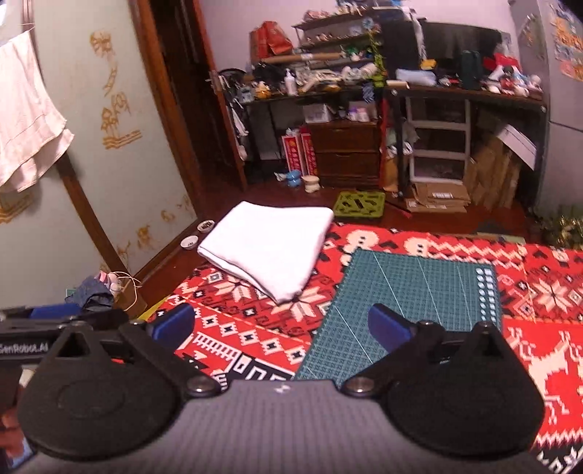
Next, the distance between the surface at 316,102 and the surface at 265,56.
58.1 cm

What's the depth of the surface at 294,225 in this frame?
61.3 cm

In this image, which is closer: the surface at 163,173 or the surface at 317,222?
The surface at 317,222

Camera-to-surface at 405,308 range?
41.2 cm

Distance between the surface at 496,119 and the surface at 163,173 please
219.0 cm

